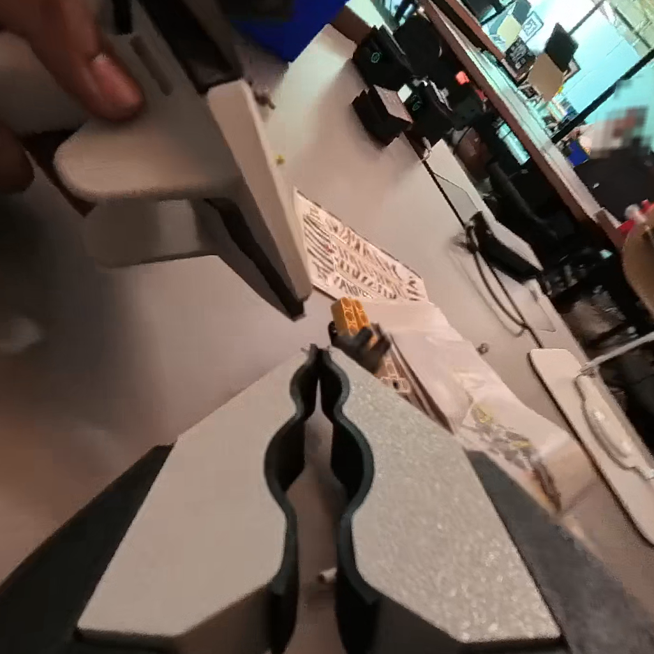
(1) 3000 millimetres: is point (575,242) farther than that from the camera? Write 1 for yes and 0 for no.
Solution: 0
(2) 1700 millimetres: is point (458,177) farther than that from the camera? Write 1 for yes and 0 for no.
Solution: 0
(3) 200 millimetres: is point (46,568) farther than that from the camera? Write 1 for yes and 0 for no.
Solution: 0
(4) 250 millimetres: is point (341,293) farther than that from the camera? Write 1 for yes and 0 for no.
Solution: 1
